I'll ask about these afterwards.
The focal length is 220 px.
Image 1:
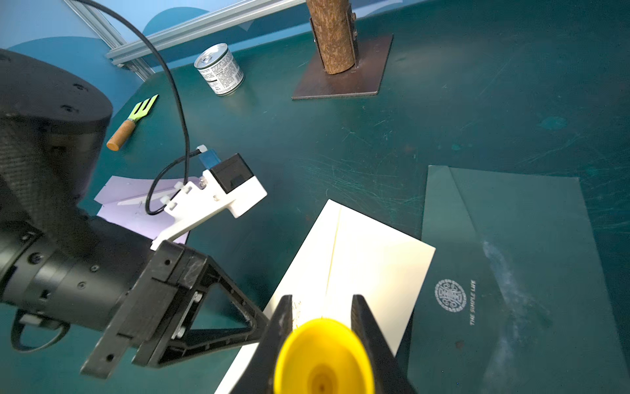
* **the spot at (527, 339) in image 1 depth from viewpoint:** 15 centimeters
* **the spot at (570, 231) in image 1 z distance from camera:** 17 centimeters
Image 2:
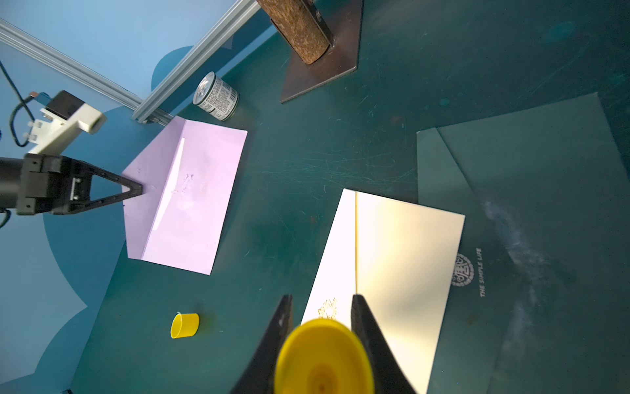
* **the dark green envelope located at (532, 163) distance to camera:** 16 centimeters
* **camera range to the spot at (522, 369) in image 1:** 14 centimeters
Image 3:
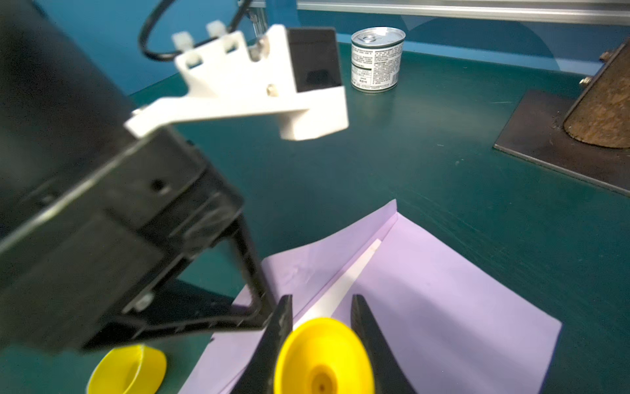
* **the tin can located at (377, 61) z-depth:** 32 centimeters
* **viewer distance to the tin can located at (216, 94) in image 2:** 46 centimeters
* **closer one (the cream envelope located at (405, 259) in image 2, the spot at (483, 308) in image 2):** the spot at (483, 308) in image 2
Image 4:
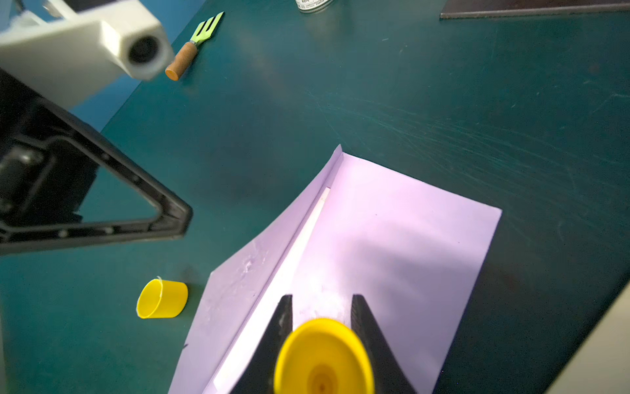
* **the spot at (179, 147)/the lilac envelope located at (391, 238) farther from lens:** the spot at (179, 147)
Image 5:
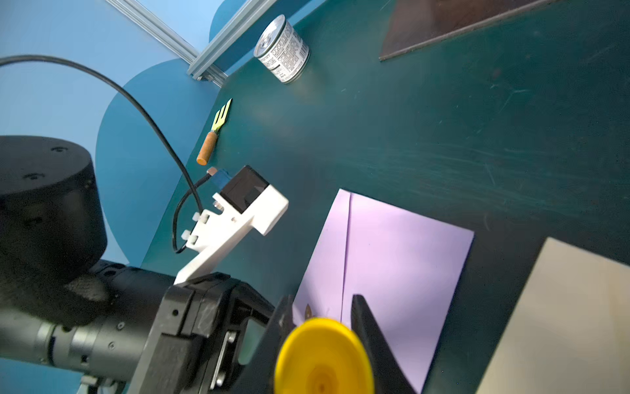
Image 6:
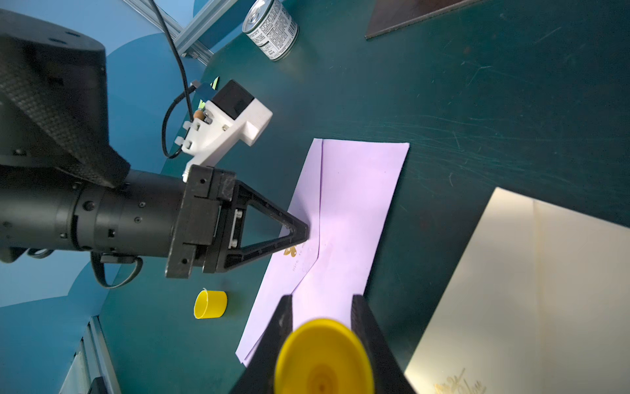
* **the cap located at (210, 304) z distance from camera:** 24 centimeters
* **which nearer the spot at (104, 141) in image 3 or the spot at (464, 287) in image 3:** the spot at (104, 141) in image 3
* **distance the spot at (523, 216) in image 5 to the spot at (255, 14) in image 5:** 57 centimeters
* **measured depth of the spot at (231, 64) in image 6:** 54 centimeters
